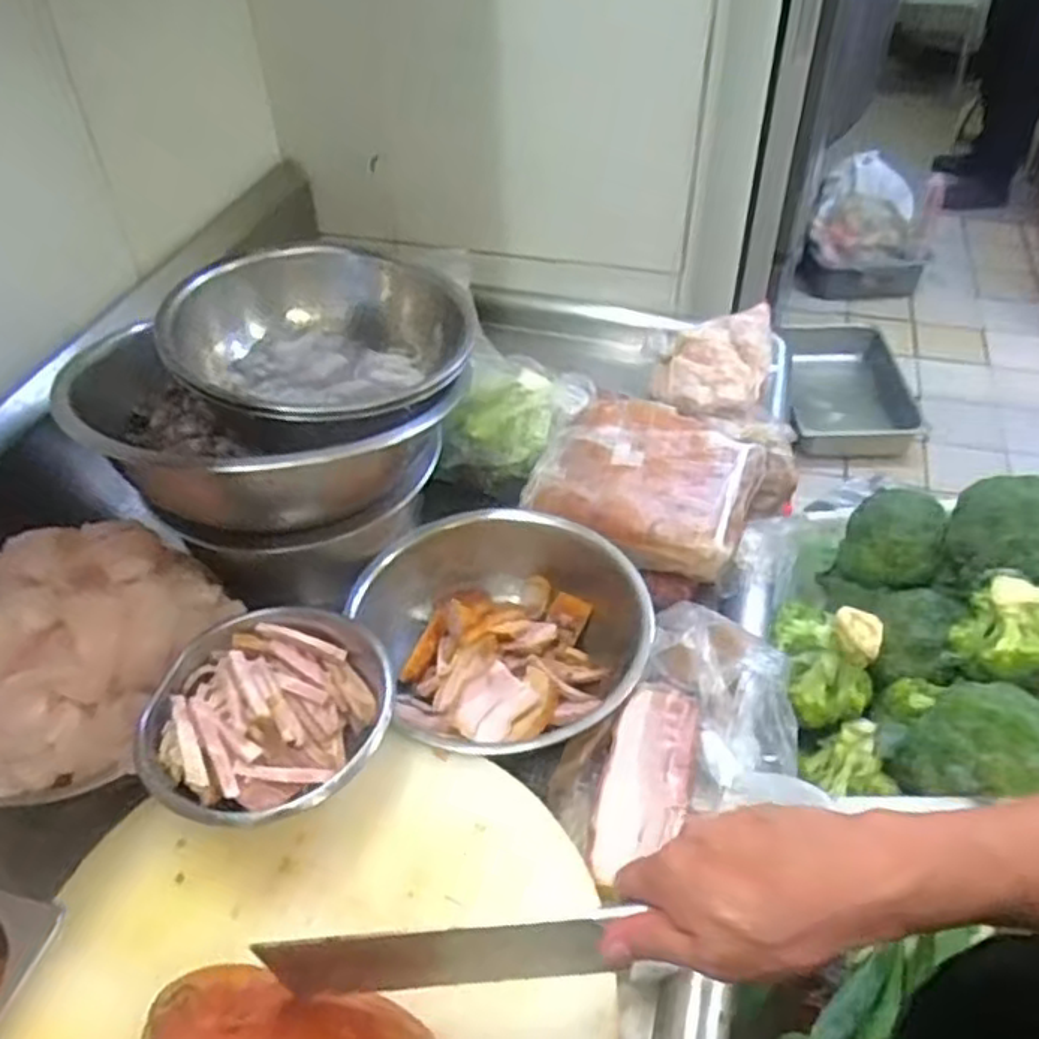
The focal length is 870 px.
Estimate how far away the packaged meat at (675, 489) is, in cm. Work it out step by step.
Edge pixels: (540, 455), (782, 511)
Real span ≈ 24.3 cm
Span in pixels = √((782 − 540)² + (511 − 455)²) = 248 px
Depth = focal length × real span ÷ span in pixels = 870 × 24.3 ÷ 248 = 85.2 cm
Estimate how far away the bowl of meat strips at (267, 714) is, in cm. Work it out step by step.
Edge pixels: (139, 721), (390, 719)
Real span ≈ 17.7 cm
Span in pixels = √((390 − 139)² + (721 − 719)²) = 251 px
Depth = focal length × real span ÷ span in pixels = 870 × 17.7 ÷ 251 = 61.4 cm
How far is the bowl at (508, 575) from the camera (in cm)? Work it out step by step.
Edge pixels: (344, 611), (653, 611)
Real span ≈ 26.8 cm
Span in pixels = 653 − 344 = 309 px
Depth = focal length × real span ÷ span in pixels = 870 × 26.8 ÷ 309 = 75.5 cm
